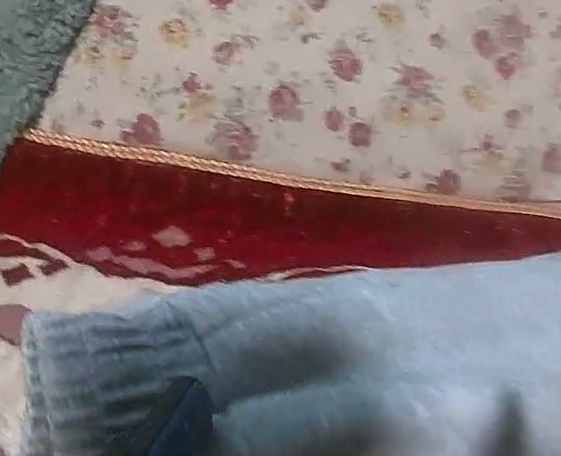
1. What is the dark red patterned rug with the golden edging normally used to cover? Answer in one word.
Floor
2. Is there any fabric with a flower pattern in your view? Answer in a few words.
Yes, there is.
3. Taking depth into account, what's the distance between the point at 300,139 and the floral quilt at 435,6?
~16.7cm
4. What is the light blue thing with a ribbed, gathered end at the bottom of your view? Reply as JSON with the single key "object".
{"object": "garment"}
